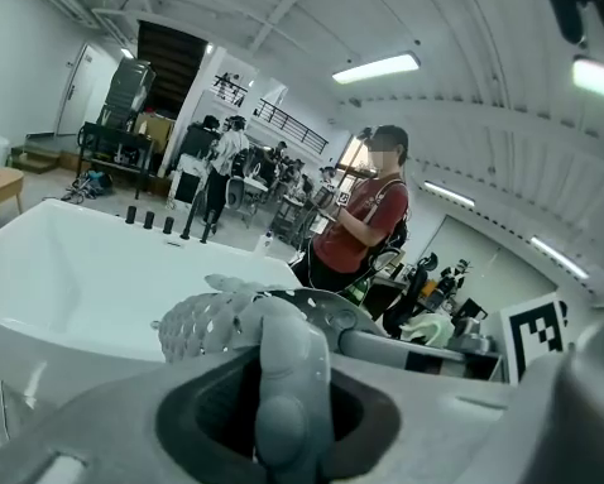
Point (x=449, y=243) appears at a camera distance of 4.9 meters.
Comparing how far point (x=166, y=193) and point (x=387, y=355) are from the camera, the nearer is point (x=387, y=355).
Going straight from point (x=282, y=221) to point (x=277, y=344) covers 3.8 meters.
